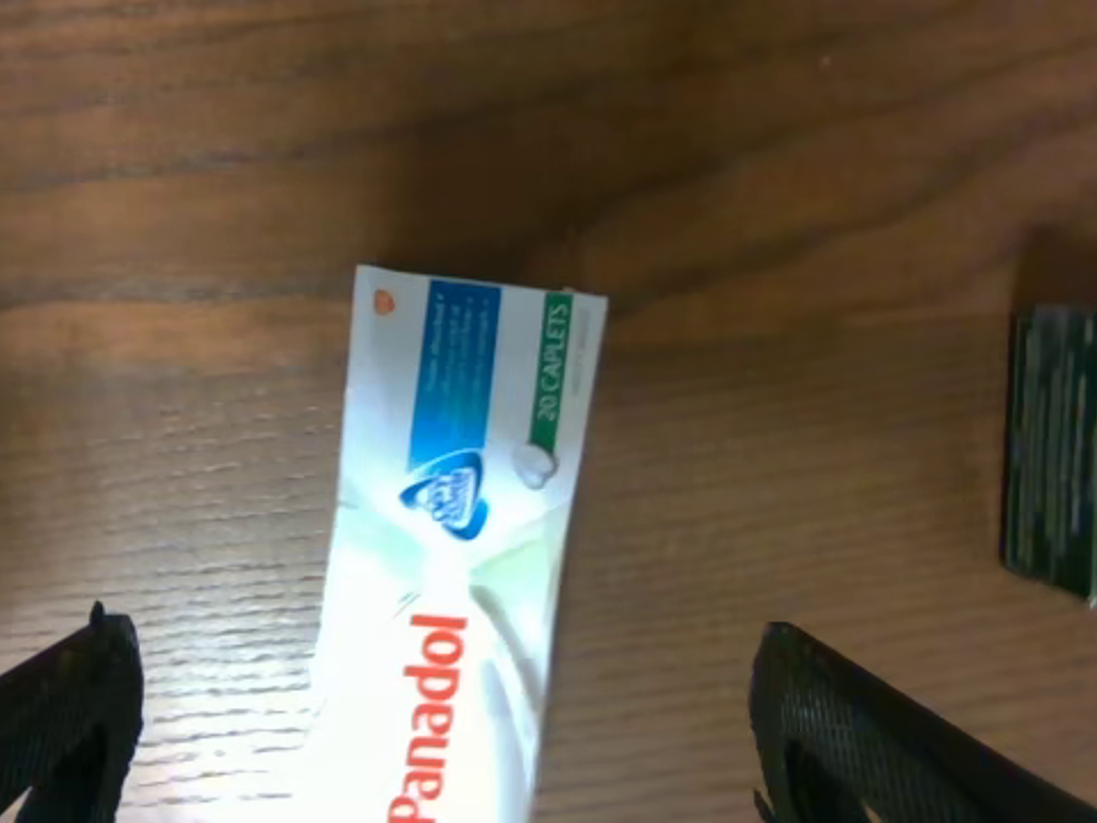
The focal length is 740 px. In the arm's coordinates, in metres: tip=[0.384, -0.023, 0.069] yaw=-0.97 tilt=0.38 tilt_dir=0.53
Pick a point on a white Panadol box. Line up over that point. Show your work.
White Panadol box: pixel (474, 353)
Going straight down, the gripper lands at: (436, 571)
Offset right in the picture ≈ 0.008 m
Offset up in the picture ≈ 0.043 m
Picture right, in the arm's axes = (cos(yaw), sin(yaw)) = (cos(-0.97), sin(-0.97)) = (0.565, -0.825)
Picture up, in the arm's axes = (-sin(yaw), cos(yaw)) = (0.825, 0.565)
Move = offset right × picture right + offset up × picture up = 0.008 × (0.565, -0.825) + 0.043 × (0.825, 0.565) = (0.040, 0.018) m
New position = tip + move = (0.384, -0.023) + (0.040, 0.018) = (0.424, -0.005) m
Length of the move = √(0.040² + 0.018²) = 0.044 m
Lined up before the move (within 0.02 m)? 0.044 ≥ 0.02, so no
